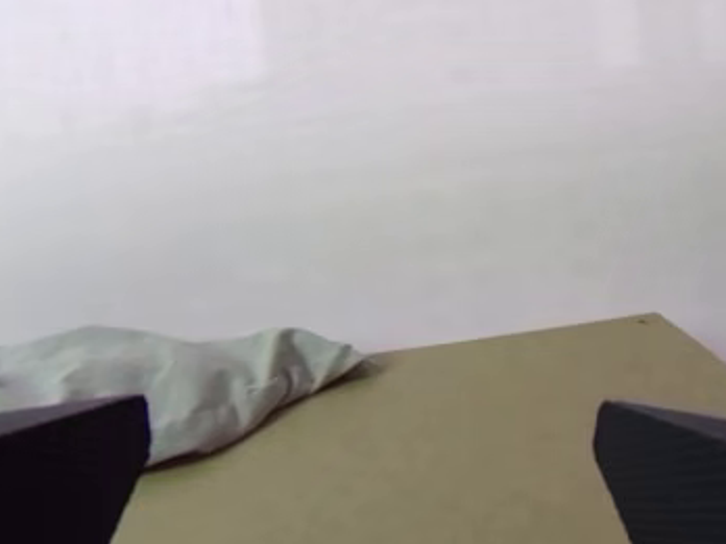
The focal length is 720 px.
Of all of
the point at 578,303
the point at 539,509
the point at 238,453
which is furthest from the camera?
the point at 578,303

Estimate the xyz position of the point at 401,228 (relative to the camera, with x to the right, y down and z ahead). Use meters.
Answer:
(0.031, -0.035, 0.577)

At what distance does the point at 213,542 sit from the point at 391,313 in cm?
28.8

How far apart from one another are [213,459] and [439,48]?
353mm

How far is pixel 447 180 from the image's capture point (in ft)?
1.874

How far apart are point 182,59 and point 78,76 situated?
0.091 meters

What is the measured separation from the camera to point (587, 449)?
38.1cm

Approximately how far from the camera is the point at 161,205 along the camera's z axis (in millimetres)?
566

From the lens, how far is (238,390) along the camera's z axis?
0.472 m

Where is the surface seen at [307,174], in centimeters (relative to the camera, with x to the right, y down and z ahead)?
(-4.4, -7.8, 56.5)

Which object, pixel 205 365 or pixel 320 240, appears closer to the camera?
pixel 205 365

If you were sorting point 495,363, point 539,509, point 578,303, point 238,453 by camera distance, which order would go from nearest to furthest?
point 539,509
point 238,453
point 495,363
point 578,303

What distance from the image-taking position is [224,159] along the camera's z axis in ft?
1.839

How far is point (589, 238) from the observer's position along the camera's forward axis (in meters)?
0.587

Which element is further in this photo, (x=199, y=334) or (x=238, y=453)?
(x=199, y=334)

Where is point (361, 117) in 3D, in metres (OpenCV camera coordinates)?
(-0.001, -0.122, 0.558)

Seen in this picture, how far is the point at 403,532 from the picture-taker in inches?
13.07

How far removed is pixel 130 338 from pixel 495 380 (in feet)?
0.882

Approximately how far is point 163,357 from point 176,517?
14.7 cm

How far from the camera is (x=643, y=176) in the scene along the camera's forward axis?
22.84 inches

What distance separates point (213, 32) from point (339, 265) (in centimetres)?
21.4

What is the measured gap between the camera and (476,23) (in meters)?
0.546
